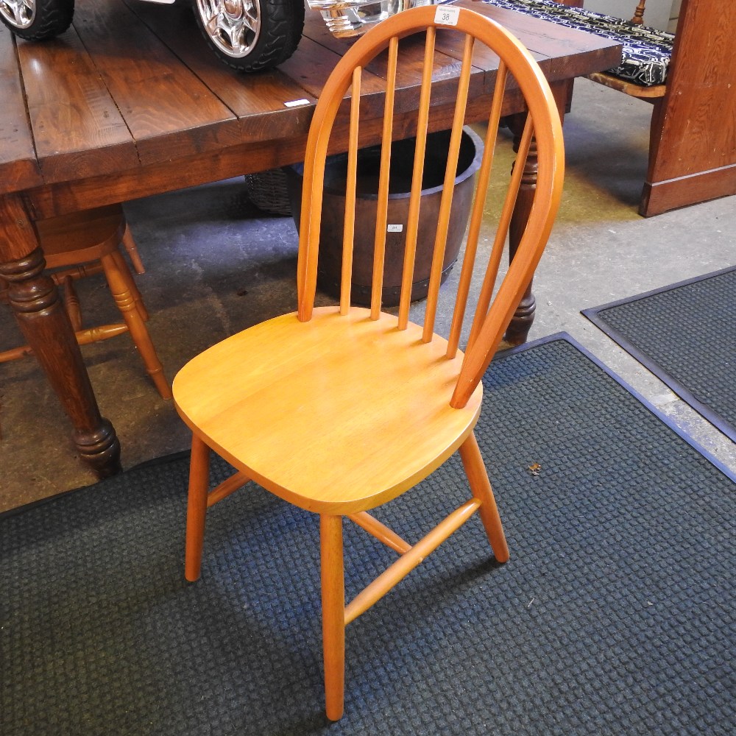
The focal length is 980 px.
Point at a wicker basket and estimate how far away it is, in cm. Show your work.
Location: (269, 191)
Edges: (253, 174), (289, 215)
Span in the image = sqrt((289 - 253)**2 + (215 - 174)**2) = 55 px
Real span ~ 14.6 cm
Depth = focal length * real span / span in the image = 980 * 14.6 / 55 = 260.1 cm
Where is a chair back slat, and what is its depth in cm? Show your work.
Location: (448, 190)
Edges: (426, 341), (470, 36)
Span in the image = sqrt((470 - 426)**2 + (341 - 36)**2) = 308 px
Real span ~ 45.3 cm
Depth = focal length * real span / span in the image = 980 * 45.3 / 308 = 144.1 cm
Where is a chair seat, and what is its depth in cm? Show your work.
Location: (328, 406)
Edges: (174, 395), (476, 417)
Span in the image = sqrt((476 - 174)**2 + (417 - 395)**2) = 303 px
Real span ~ 44.2 cm
Depth = focal length * real span / span in the image = 980 * 44.2 / 303 = 143.0 cm
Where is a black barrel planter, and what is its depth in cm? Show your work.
Location: (394, 214)
Edges: (318, 267), (481, 148)
Span in the image = sqrt((481 - 318)**2 + (267 - 148)**2) = 202 px
Real span ~ 44.5 cm
Depth = focal length * real span / span in the image = 980 * 44.5 / 202 = 215.9 cm
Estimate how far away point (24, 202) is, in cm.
148.6
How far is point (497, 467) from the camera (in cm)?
185.4
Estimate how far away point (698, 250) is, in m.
2.465
